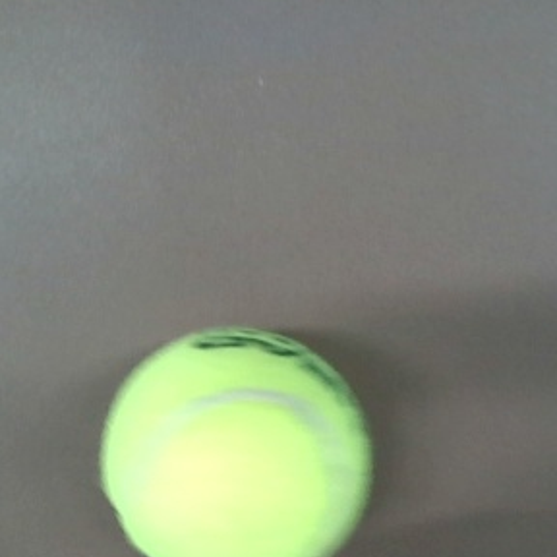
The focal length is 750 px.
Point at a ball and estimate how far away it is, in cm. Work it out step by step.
Location: (236, 447)
Endpoints: (121, 517), (354, 400)
Size in the image = √((354 - 121)² + (517 - 400)²) = 261 px
Physical size ≈ 6.6 cm
Distance = focal length × physical size / size in the image = 750 × 6.6 / 261 = 19.0 cm
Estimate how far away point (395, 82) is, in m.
0.208
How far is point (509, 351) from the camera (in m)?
0.224
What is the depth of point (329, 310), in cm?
22.0
